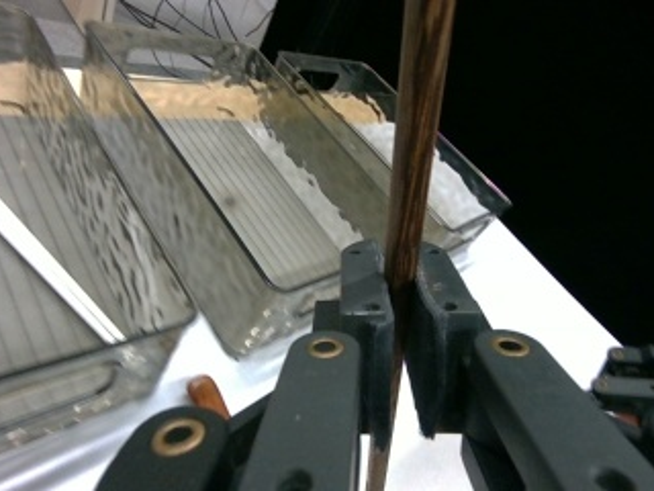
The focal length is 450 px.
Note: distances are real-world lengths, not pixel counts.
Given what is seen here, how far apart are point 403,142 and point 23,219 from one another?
0.951ft

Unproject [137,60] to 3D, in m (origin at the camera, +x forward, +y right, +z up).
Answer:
(0.376, -0.156, 0.154)

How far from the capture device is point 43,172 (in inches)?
12.41

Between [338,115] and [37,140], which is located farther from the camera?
[338,115]

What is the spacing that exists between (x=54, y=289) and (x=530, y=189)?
1.169 metres

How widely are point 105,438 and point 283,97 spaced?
1.042 ft

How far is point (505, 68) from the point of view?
3.767 feet

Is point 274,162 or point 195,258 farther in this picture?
point 274,162

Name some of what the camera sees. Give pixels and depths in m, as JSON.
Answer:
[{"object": "held chopstick", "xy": [411, 162], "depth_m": 0.076}]

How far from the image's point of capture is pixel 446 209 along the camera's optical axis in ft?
1.732

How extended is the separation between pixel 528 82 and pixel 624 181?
0.344 meters

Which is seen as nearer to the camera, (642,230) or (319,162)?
(319,162)

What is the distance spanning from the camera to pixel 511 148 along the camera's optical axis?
3.875ft

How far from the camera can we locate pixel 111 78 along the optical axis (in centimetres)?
32.0

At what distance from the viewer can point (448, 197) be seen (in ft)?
1.722

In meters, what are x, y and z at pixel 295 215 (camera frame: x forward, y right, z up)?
(0.411, -0.028, 0.027)

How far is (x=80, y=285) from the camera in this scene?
27.2 cm

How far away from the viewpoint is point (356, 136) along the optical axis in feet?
1.373
